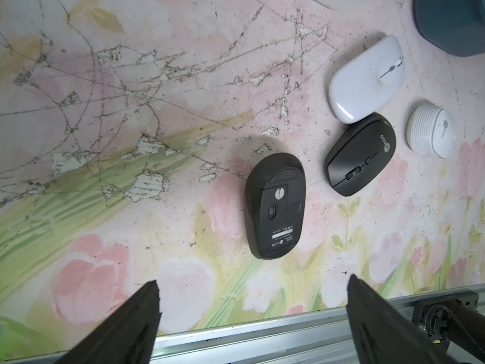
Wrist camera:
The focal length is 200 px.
Question: From the camera's view, does the white mouse located at [364, 84] sit to the right or to the left of the logo-up black mouse located at [275, 182]?
(A) right
(B) left
Answer: (A)

Question: For grasp planning: is the width of the white mouse located at [364, 84] less than 40 mm?
(A) No
(B) Yes
Answer: (A)

Question: From the logo-up black mouse located at [275, 182], which vertical direction in the image leads to the white mouse located at [364, 84]? Pick up or down.
(A) up
(B) down
Answer: (A)

